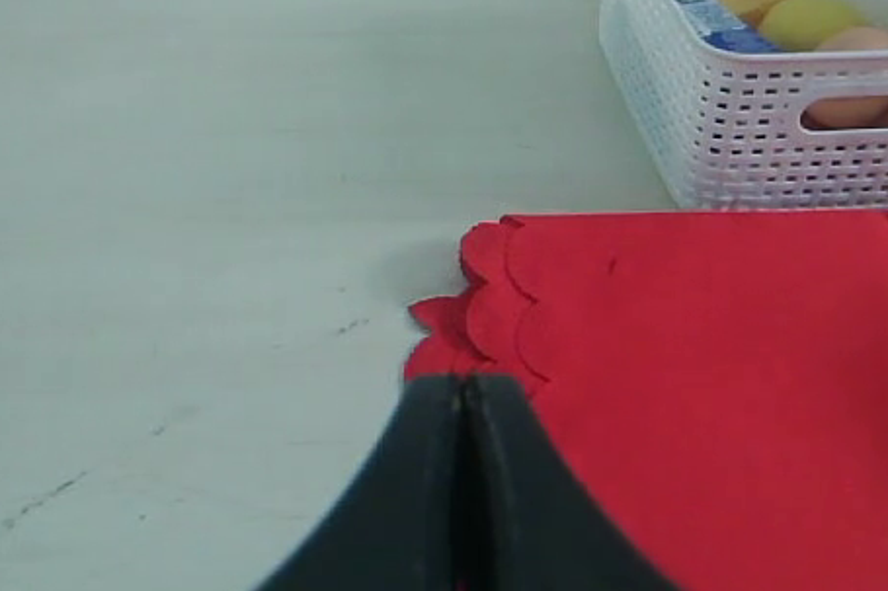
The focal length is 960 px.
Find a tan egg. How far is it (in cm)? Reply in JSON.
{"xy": [834, 114], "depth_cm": 40.2}
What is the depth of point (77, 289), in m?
0.393
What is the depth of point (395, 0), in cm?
62.0
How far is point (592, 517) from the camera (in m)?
0.084
